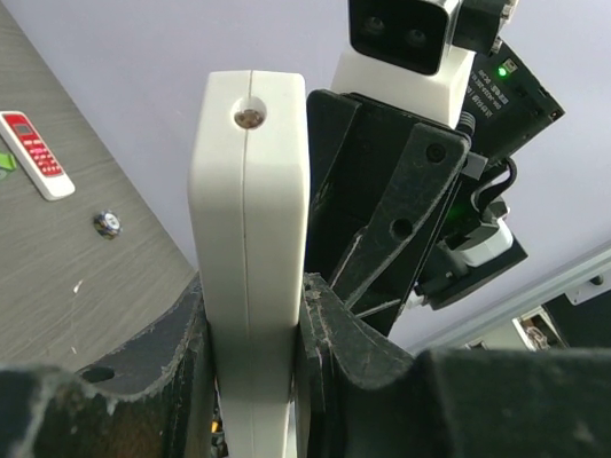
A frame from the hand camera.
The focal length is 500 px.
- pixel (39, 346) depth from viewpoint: 492 millimetres.
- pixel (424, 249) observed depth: 220 millimetres.
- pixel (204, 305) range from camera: 100 millimetres.
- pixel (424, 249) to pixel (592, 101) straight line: 716 millimetres.
